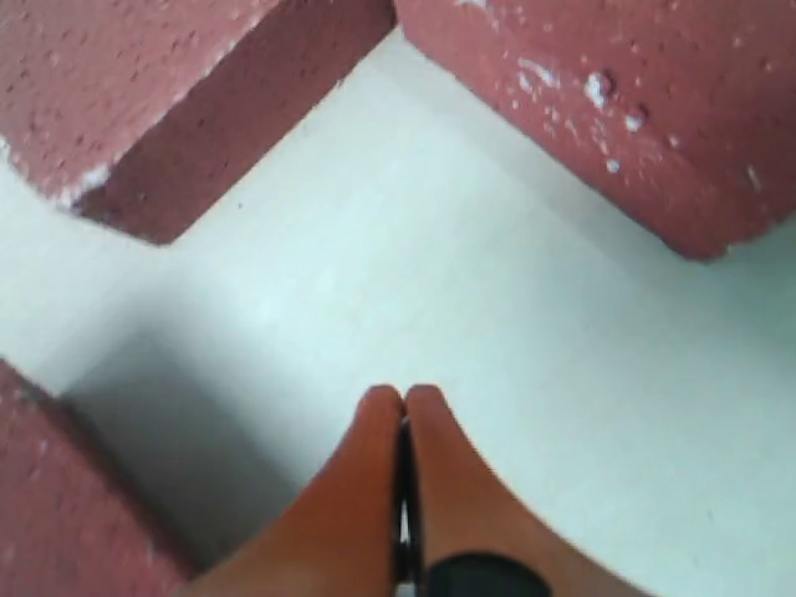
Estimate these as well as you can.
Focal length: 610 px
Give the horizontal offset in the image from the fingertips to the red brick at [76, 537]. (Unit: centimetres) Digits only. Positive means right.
-7.4
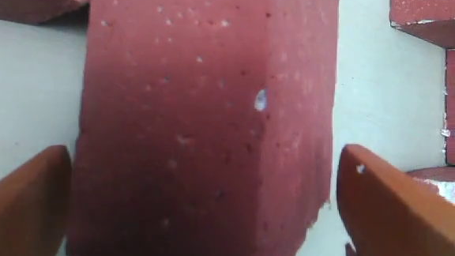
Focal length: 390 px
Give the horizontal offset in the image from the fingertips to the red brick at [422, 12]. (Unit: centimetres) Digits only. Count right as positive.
+18.1
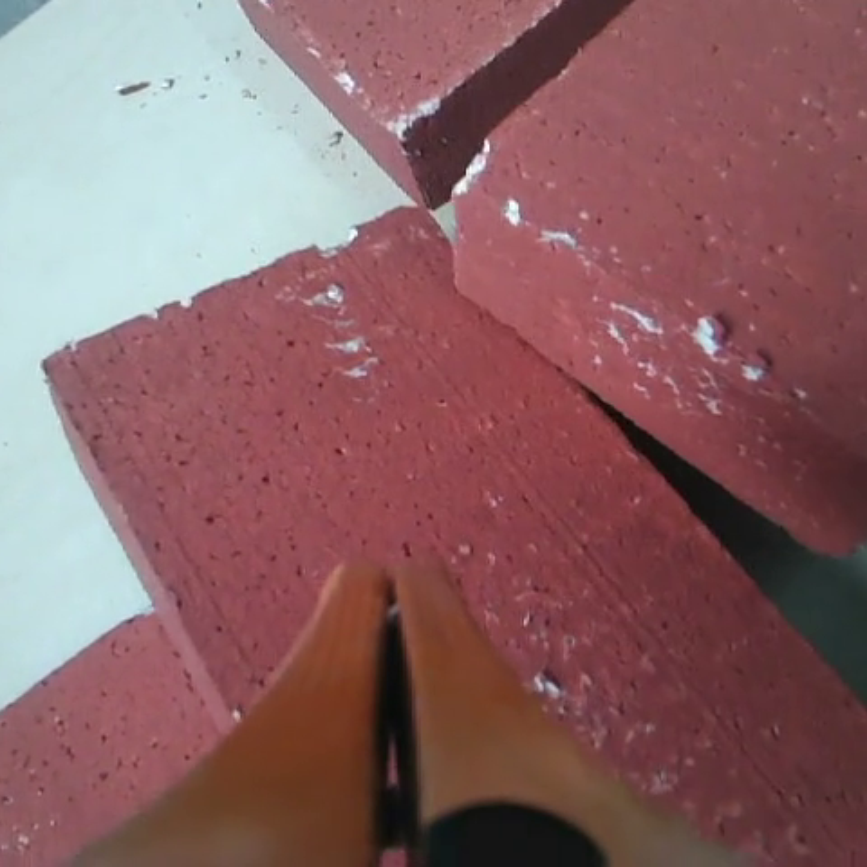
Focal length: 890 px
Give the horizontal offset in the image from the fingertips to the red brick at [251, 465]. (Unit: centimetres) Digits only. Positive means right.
-3.1
